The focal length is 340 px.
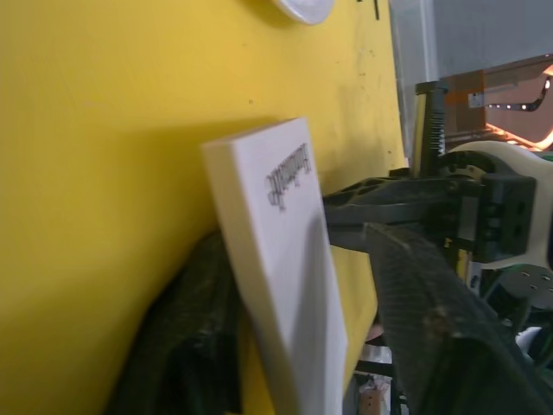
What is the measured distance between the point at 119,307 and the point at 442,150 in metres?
0.15

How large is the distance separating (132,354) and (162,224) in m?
0.02

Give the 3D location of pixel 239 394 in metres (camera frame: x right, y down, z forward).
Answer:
(-0.006, 0.035, 0.063)

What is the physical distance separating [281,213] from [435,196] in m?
0.09

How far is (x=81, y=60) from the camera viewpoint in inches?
2.27

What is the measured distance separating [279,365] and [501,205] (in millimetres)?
112

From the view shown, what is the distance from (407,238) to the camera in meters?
0.08

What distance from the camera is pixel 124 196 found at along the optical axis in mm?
63

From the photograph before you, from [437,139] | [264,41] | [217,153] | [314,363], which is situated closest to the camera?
[217,153]

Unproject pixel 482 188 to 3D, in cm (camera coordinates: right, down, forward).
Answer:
(8.1, -0.8, 13.1)

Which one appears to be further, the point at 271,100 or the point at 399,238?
the point at 271,100

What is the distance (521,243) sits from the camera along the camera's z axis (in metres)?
0.14

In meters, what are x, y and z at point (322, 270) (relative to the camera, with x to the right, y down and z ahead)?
(0.014, 0.019, 0.103)

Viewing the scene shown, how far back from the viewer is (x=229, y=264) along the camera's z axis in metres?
0.07

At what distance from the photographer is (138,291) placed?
0.211 ft

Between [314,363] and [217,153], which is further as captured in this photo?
[314,363]

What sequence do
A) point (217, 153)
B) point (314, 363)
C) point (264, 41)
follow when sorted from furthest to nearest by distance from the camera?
point (264, 41) > point (314, 363) > point (217, 153)

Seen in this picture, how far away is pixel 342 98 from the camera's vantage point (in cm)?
18.4

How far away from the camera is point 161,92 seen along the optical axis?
7.1 cm

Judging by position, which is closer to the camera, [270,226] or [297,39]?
[270,226]

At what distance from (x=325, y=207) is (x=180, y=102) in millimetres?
65

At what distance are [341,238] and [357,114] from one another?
0.373ft

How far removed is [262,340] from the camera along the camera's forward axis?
0.221 ft
